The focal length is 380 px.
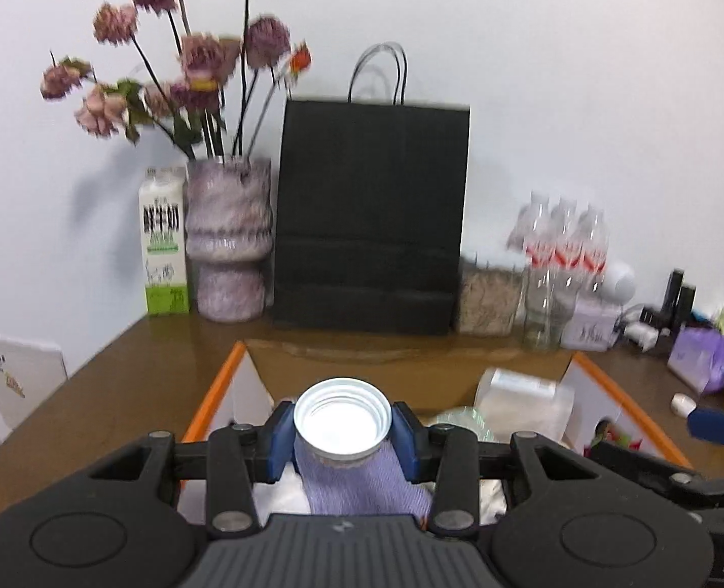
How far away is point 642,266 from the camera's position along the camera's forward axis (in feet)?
2.095

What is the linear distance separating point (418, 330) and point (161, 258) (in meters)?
0.409

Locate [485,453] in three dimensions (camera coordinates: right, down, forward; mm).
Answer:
(36, 45, 98)

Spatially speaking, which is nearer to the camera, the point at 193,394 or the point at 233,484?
the point at 233,484

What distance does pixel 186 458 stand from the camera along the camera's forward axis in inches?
3.35

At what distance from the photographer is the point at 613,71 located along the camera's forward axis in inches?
20.43

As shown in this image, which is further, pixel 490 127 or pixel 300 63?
pixel 490 127

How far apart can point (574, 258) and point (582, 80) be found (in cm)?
34.0

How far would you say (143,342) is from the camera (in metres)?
0.458

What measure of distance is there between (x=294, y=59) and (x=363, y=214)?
22.8 centimetres

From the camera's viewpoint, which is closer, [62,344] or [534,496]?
[534,496]

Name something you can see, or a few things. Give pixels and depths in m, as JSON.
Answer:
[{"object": "orange-rimmed cardboard box", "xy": [218, 389], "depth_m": 0.245}, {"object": "white threaded plastic cap", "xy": [342, 425], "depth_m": 0.137}, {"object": "folded lilac knit cloth", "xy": [363, 485], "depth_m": 0.200}]

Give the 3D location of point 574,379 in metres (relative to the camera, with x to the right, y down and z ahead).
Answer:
(0.216, 0.083, 0.333)

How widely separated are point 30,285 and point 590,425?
3.506ft

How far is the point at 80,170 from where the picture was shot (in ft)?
1.887

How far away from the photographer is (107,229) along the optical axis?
0.614 m

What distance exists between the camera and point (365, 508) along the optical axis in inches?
7.33

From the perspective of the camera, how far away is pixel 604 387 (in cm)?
28.7
